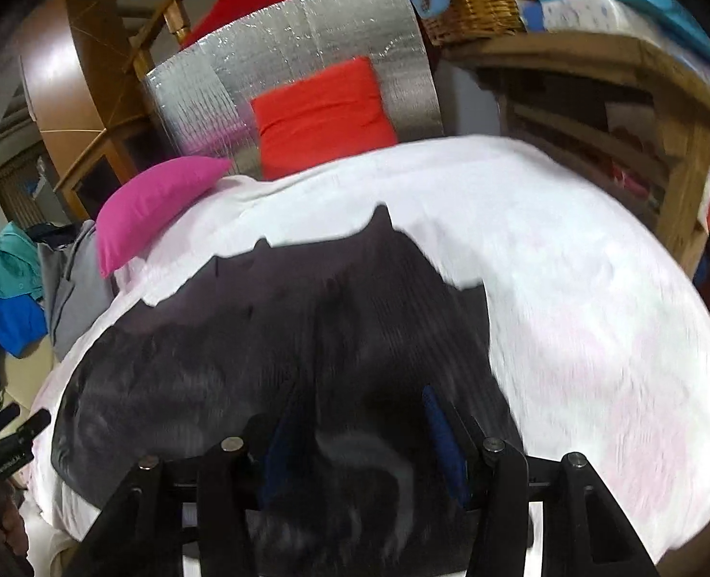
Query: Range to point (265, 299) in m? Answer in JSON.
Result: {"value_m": 0.240}
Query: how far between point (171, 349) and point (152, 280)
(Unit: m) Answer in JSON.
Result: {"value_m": 0.463}
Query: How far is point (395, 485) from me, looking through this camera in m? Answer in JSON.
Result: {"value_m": 0.115}
